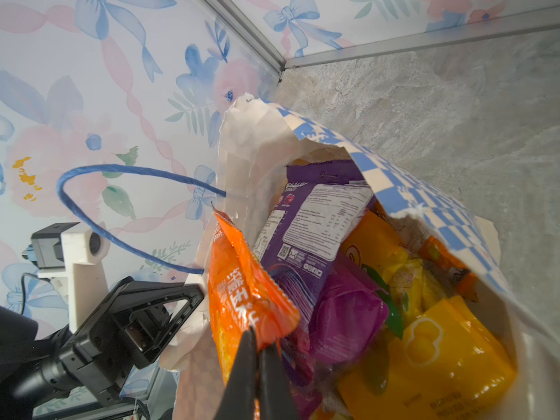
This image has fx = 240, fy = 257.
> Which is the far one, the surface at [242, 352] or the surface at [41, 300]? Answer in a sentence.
It would be the surface at [41, 300].
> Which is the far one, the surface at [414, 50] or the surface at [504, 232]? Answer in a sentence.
It would be the surface at [414, 50].
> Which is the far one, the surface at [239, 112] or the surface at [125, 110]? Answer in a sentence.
It would be the surface at [125, 110].
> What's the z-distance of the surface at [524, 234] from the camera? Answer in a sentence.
The depth is 28.1 centimetres.
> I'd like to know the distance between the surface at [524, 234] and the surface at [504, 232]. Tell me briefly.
Somewhere around 1.5 centimetres.
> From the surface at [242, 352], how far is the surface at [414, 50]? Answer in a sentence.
My estimate is 48.9 centimetres.
